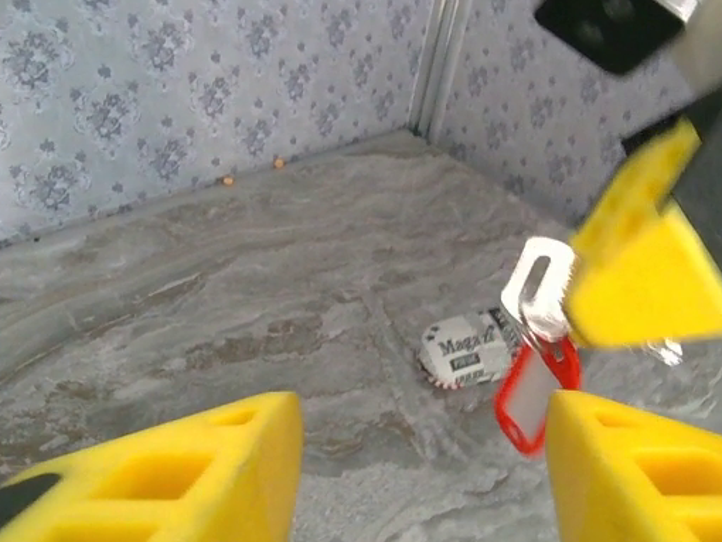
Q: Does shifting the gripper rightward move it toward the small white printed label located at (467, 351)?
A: yes
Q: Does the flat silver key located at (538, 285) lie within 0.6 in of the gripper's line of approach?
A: no
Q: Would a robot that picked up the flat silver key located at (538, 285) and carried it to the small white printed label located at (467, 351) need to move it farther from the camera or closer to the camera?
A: farther
